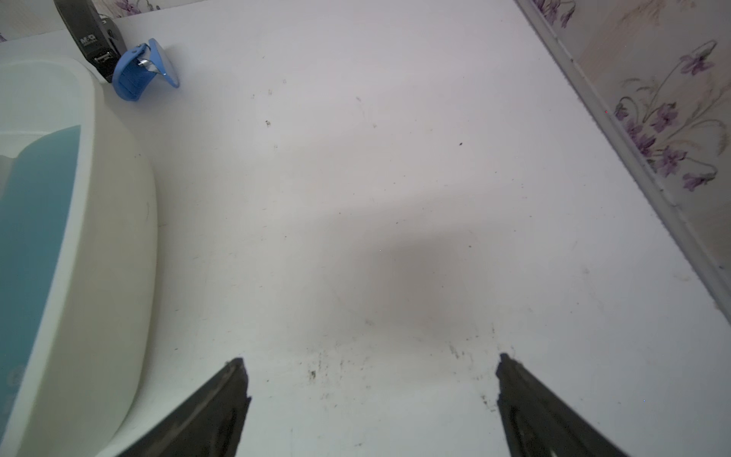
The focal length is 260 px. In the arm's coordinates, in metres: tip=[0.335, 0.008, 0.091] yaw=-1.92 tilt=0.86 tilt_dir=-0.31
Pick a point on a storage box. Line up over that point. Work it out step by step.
Storage box: pixel (107, 237)
Going straight down, the gripper lands at: (373, 359)
Offset right in the picture ≈ -0.144 m
Offset up in the picture ≈ 0.058 m
Picture right, in the arm's axes = (cos(yaw), sin(yaw)) = (cos(-1.92), sin(-1.92)) = (-0.342, -0.940)
Picture up, in the arm's axes = (-sin(yaw), cos(yaw)) = (0.940, -0.342)
Move = offset right × picture right + offset up × picture up = -0.144 × (-0.342, -0.940) + 0.058 × (0.940, -0.342) = (0.104, 0.116) m
Target = tip + move = (0.335, 0.008) + (0.104, 0.116) = (0.439, 0.124) m
Distance to move = √(0.104² + 0.116²) = 0.156 m
Lined up to begin with (within 0.02 m)? 0.156 ≥ 0.02, so no
